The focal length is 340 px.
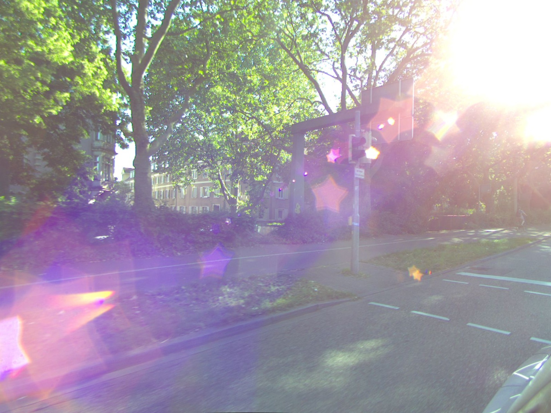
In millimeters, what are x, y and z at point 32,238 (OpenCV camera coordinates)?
(-5969, 758, 7991)

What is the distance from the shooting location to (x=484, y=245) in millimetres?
13783

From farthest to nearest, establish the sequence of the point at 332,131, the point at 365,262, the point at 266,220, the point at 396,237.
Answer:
the point at 266,220 → the point at 332,131 → the point at 396,237 → the point at 365,262

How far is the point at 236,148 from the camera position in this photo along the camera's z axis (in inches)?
1157

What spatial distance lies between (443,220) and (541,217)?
19348 mm

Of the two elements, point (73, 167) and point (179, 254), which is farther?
point (73, 167)

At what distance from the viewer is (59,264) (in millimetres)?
6979

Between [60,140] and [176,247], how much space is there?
1480 centimetres

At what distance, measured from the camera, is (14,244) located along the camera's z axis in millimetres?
6738

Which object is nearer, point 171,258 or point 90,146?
point 171,258

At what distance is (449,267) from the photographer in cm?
929

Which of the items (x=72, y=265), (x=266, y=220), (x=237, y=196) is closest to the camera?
(x=72, y=265)

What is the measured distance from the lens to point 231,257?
8.80 metres

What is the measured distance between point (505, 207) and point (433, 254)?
32983 mm

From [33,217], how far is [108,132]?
13.0 meters

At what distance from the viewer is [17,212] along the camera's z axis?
269 inches

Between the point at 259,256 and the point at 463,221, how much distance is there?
22.9 metres

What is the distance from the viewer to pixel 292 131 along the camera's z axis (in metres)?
14.1

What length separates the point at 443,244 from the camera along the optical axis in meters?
13.0

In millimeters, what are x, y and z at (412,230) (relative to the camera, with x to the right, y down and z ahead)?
(7630, 1291, 19843)

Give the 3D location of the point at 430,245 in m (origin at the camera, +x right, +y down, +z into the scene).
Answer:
(5.42, 1.32, 12.46)

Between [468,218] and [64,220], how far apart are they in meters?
27.5

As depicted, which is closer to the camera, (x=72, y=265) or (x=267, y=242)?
(x=72, y=265)
